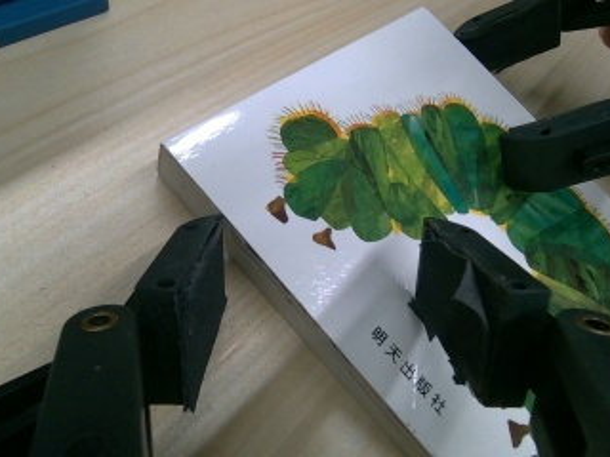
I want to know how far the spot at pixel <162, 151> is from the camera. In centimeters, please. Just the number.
10.8
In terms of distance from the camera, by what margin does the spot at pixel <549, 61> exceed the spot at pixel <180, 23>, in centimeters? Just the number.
7.4
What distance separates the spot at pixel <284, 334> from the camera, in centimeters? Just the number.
10.9
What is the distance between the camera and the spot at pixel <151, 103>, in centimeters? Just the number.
12.4
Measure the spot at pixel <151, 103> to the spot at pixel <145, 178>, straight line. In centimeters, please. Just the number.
2.6
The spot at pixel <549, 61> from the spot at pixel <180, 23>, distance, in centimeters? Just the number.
18.5
